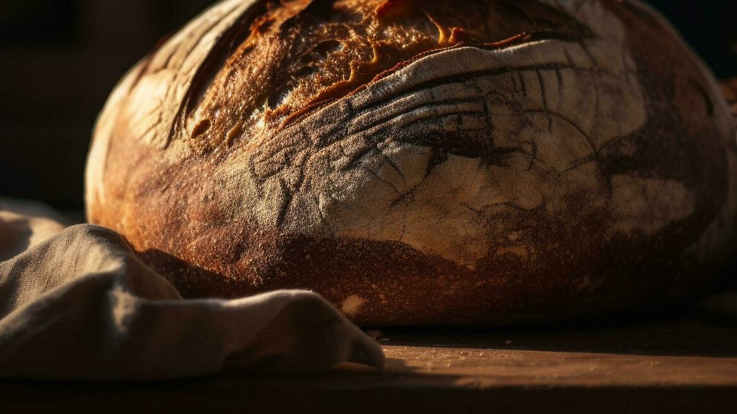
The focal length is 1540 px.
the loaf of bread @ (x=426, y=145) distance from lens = 56.0 cm
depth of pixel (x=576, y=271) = 57.2 cm
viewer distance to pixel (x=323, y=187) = 56.1 cm
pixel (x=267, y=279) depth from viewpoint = 56.5 cm
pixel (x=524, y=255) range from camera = 56.5 cm
